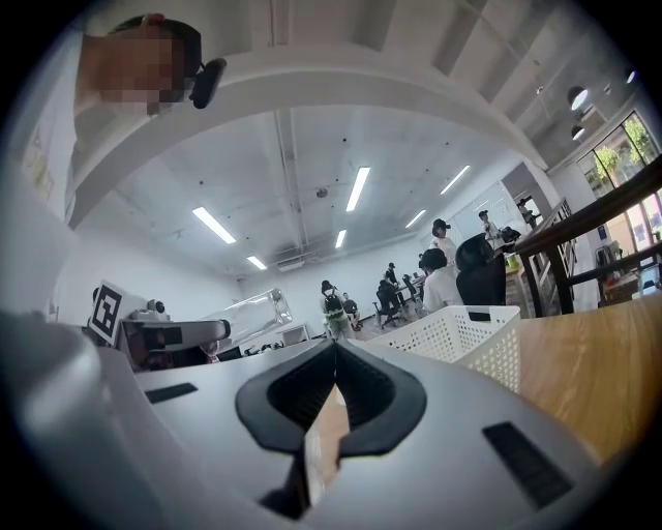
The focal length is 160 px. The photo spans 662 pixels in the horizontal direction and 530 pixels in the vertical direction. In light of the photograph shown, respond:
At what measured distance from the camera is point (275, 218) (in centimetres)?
359.7

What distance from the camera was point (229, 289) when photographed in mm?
4654

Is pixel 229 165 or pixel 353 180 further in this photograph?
pixel 353 180

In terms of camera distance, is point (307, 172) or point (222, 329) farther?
point (307, 172)

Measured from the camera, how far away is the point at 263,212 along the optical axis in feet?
10.585

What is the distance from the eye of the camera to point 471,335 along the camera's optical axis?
0.310m

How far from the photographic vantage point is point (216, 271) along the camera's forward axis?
420.8 centimetres

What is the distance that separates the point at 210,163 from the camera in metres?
1.727

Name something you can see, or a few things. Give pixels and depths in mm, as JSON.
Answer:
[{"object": "basket", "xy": [454, 341], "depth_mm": 374}]

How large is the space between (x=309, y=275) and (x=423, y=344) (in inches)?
211.32

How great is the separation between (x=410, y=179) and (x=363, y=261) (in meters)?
3.128

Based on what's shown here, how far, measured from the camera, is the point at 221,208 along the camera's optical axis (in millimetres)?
2619

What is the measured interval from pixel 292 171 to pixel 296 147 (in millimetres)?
549

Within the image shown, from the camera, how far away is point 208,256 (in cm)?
367.5

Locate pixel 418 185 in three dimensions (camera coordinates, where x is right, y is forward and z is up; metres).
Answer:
(2.716, 4.469, 2.515)

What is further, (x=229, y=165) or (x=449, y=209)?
(x=449, y=209)

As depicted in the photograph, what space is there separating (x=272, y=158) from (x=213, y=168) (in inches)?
36.89

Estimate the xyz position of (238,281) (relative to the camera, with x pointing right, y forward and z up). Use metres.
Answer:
(-3.753, 5.547, -0.699)
